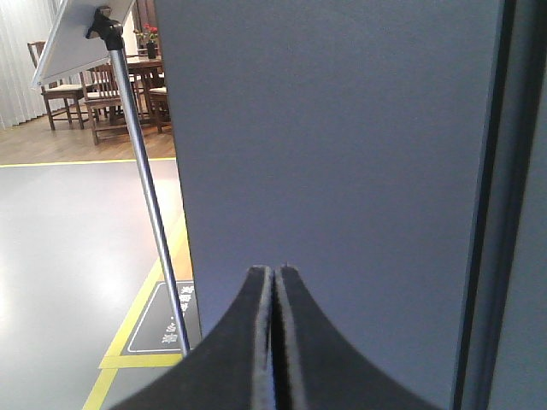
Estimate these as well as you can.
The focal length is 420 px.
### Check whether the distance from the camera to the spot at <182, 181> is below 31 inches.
yes

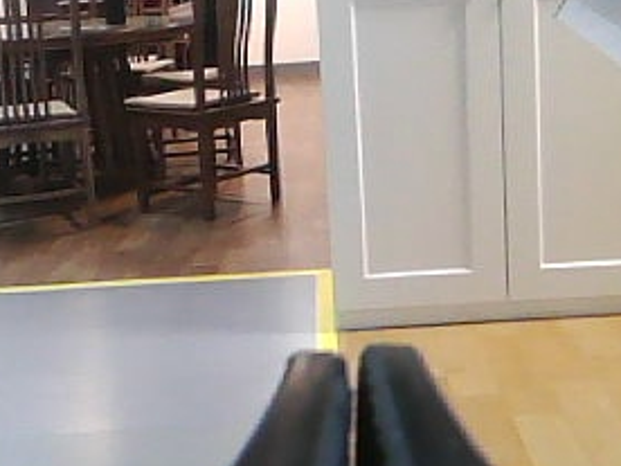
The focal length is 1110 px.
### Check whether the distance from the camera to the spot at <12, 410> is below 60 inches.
no

